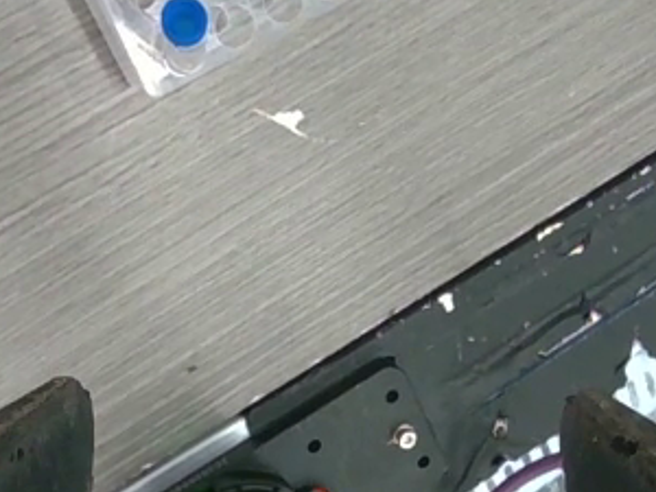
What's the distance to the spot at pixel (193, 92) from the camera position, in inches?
13.8 inches
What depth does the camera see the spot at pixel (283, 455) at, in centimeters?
40.0 centimeters
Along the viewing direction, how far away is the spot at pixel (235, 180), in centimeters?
36.5 centimeters
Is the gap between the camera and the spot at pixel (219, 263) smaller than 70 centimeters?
Yep
